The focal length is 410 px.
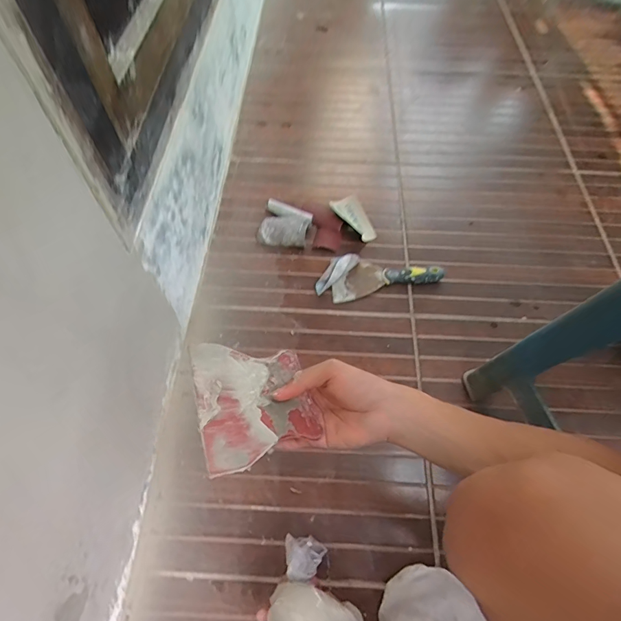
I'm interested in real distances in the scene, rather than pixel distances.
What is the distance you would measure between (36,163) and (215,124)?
558mm

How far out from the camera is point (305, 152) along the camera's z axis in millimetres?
962

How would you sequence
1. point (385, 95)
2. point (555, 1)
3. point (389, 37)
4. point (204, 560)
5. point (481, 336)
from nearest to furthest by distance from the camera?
point (204, 560), point (481, 336), point (385, 95), point (389, 37), point (555, 1)

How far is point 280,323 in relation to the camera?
711 mm

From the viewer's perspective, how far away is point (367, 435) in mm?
366

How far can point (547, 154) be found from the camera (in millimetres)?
949

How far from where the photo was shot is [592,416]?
2.078 ft

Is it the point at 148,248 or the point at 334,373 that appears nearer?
the point at 334,373

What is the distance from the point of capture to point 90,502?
1.416 feet

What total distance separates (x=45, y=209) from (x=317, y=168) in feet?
2.203

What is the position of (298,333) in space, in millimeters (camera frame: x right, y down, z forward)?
(-20, 39, 704)

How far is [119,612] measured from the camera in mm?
489

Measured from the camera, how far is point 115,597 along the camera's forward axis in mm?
480

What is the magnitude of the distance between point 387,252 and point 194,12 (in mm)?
527

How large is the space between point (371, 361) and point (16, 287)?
50.0cm

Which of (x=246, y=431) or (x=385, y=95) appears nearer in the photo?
(x=246, y=431)

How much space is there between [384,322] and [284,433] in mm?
399

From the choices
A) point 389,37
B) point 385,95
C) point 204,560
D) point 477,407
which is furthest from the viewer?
point 389,37

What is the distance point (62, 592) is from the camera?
38.0cm

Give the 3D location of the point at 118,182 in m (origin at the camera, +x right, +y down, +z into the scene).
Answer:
(-0.212, -0.141, 0.456)

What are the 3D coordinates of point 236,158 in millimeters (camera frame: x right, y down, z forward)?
(-168, -345, 938)

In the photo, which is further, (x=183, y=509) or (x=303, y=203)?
(x=303, y=203)

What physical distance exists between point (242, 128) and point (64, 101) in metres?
0.685
